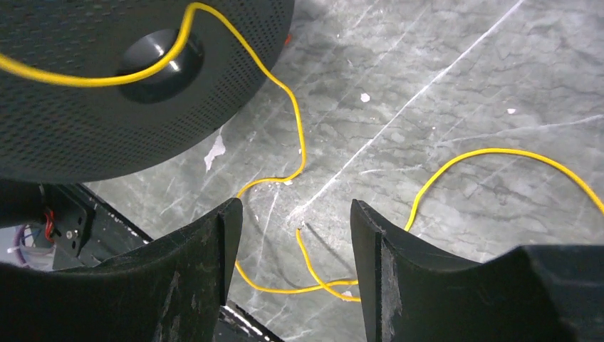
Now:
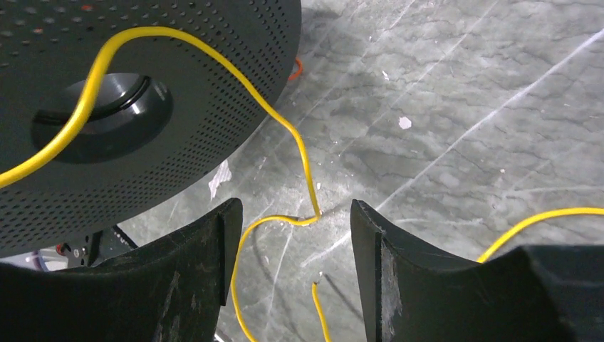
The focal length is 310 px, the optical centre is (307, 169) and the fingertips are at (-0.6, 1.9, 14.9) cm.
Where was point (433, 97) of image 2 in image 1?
[384, 77]
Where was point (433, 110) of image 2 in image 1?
[385, 87]
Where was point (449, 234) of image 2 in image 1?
[400, 178]
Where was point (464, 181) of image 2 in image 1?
[408, 137]
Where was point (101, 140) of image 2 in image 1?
[145, 89]
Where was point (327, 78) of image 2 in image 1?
[305, 66]
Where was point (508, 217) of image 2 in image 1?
[439, 161]
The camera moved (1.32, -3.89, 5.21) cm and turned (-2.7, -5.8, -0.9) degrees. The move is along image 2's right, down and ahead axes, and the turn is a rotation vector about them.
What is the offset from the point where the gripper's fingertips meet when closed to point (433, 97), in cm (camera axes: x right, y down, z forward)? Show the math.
Match in image 1: (384, 77)
Lens distortion: small
Corrected for the turn = (384, 77) rotated by (2.7, 5.8, 0.9) degrees = (421, 59)
Shift in y = 59 − 97 = -38 px
Pixels from centre = 59 − 169 = -110 px
Depth = (focal length × move down − pixels from centre × move ahead) / shift = (310 × (-3.89) − (-110) × 5.21) / (-38) = (-1205.9 − (-573.1)) / (-38) = -632.8 / (-38) = 16.7 cm
Right of the camera = (x − centre x) × depth / focal length = (433 − 307) × 16.7 / 310 = 6.8 cm
Down from the camera = (y − centre y) × depth / focal length = (97 − 169) × 16.7 / 310 = -3.9 cm
From the fingertips = (right, down, depth) − fingertips = (6.8, -3.9, 16.7) − (-0.6, 1.9, 14.9) = (7.4, -5.8, 1.8) cm
Is that point where the fingertips would close? no
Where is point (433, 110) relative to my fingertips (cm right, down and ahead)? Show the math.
Match in image 1: (385, 87)
Lens distortion: small
Corrected for the turn = (385, 87) rotated by (2.7, 5.8, 0.9) degrees = (422, 70)
Shift in y = 70 − 110 = -40 px
Pixels from centre = 70 − 169 = -99 px
Depth = (focal length × move down − pixels from centre × move ahead) / shift = (310 × (-3.89) − (-99) × 5.21) / (-40) = (-1205.9 − (-515.79)) / (-40) = -690.11 / (-40) = 17.3 cm
Right of the camera = (x − centre x) × depth / focal length = (433 − 307) × 17.3 / 310 = 7.0 cm
Down from the camera = (y − centre y) × depth / focal length = (110 − 169) × 17.3 / 310 = -3.3 cm
From the fingertips = (right, down, depth) − fingertips = (7.0, -3.3, 17.3) − (-0.6, 1.9, 14.9) = (7.6, -5.2, 2.4) cm
Is that point where the fingertips would close? no
